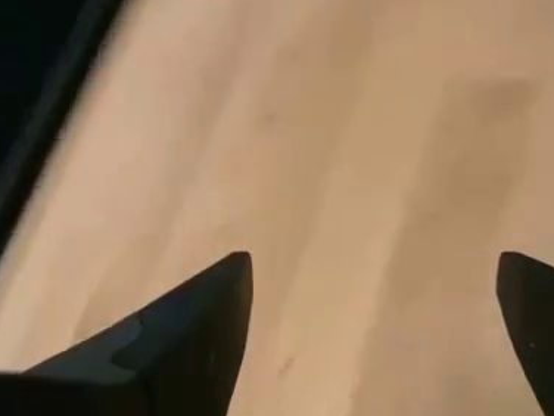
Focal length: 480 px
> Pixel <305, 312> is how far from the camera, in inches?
Close to 9.3 inches.
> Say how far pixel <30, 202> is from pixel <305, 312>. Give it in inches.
My estimate is 10.3 inches.
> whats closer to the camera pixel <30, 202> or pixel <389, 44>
It's pixel <389, 44>.
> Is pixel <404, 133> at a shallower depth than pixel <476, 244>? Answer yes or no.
No
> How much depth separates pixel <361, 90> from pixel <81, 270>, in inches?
Approximately 2.4 inches.
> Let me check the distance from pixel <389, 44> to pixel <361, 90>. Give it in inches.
Roughly 1.3 inches in a straight line.
